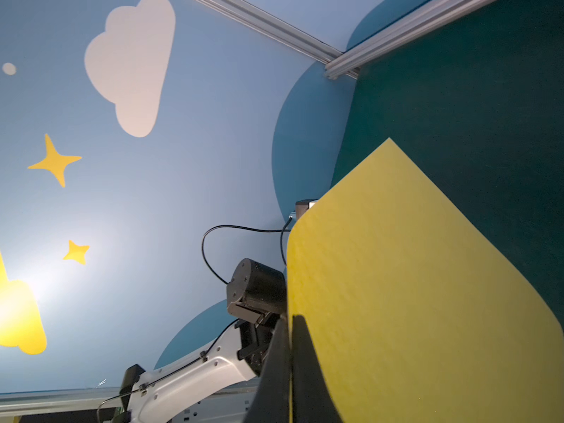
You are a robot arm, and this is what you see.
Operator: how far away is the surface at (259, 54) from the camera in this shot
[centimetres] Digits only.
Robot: 59.7
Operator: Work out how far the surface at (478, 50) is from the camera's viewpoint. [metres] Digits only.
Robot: 0.367
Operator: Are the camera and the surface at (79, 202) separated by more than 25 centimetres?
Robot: Yes
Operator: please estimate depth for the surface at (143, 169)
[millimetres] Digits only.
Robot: 590
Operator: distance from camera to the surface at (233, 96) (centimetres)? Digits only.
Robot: 60.5
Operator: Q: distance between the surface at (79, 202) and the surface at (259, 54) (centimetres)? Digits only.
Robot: 55.8
